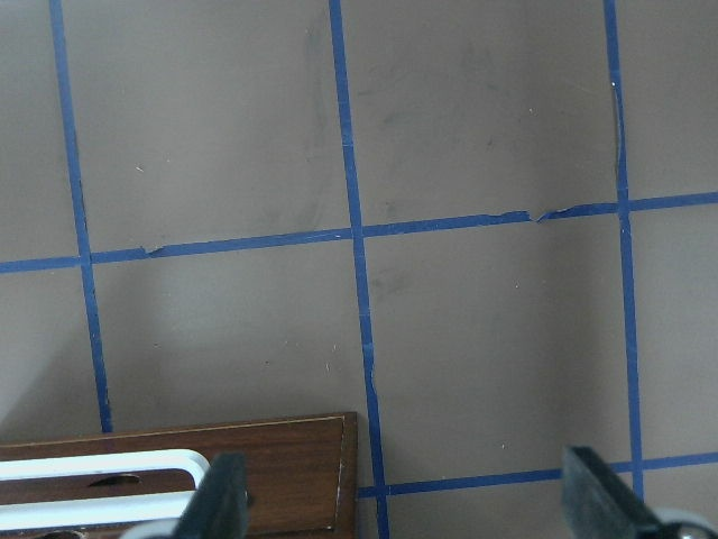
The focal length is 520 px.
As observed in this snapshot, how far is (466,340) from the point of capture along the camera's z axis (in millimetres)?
466

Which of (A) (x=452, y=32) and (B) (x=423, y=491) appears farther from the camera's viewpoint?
(B) (x=423, y=491)

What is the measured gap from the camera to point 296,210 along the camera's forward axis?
0.46m

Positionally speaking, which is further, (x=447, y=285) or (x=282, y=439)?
(x=447, y=285)

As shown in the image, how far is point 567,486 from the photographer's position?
0.465 ft

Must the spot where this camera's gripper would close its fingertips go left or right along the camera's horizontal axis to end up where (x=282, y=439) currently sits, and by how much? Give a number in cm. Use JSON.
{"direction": "left", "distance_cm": 7.5}

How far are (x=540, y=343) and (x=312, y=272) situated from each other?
0.698ft

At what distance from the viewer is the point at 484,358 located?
46.7 cm

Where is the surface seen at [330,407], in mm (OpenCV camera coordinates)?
(-27, 122, 470)

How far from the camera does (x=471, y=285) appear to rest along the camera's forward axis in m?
0.46

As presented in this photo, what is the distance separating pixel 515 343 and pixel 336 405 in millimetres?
171

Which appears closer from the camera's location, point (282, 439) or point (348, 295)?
point (282, 439)

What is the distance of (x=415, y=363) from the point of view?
1.533 feet

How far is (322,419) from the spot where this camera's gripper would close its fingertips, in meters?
0.31

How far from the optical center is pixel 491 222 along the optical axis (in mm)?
457

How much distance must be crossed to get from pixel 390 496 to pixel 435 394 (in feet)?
0.34

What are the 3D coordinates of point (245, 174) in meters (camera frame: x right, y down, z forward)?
(-0.101, -0.084, 0.455)

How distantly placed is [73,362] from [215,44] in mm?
308

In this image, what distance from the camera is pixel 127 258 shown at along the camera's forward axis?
461 mm

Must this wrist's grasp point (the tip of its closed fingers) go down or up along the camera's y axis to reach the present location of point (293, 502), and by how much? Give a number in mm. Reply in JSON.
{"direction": "down", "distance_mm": 85}

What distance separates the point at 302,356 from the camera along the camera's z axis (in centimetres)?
46.7

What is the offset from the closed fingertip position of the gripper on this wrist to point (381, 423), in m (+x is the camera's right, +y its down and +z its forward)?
(0.007, 0.080, 0.311)

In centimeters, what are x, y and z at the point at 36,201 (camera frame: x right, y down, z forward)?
(-28.5, -6.1, 45.7)

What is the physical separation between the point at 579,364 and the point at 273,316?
0.28 m

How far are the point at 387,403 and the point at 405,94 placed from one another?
0.27 meters
